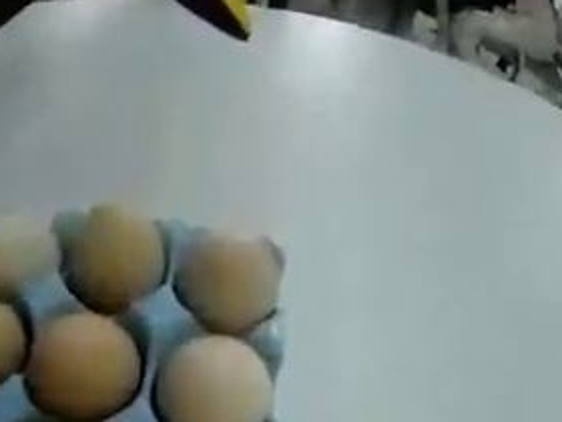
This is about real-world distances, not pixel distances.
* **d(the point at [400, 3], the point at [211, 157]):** 176 centimetres
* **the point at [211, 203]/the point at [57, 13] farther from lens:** The point at [57, 13]
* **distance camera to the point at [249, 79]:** 36 centimetres
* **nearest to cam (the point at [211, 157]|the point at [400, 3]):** The point at [211, 157]
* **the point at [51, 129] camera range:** 27 centimetres
